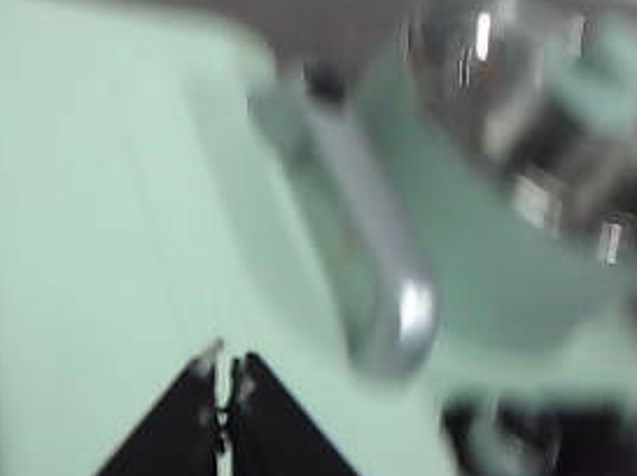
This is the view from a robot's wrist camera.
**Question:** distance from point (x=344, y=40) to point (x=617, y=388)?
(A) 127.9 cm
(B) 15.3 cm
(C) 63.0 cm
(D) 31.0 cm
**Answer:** D

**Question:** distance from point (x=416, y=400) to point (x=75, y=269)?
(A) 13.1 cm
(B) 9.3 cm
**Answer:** A

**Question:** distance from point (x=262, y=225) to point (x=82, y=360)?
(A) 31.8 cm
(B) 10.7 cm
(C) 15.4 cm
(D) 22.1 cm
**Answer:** B

